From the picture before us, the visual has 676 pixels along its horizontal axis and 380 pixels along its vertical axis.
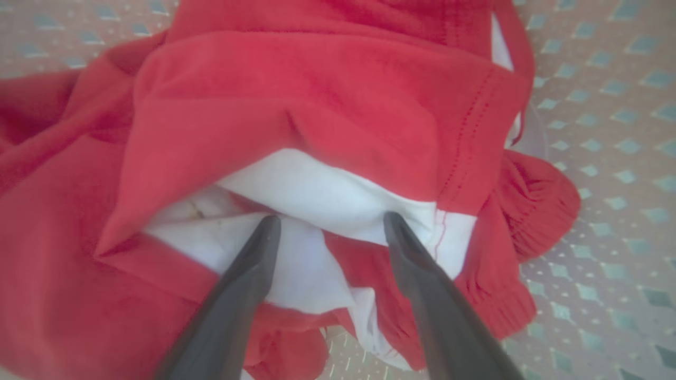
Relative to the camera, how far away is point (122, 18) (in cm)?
12.2

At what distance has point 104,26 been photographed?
11.9 cm
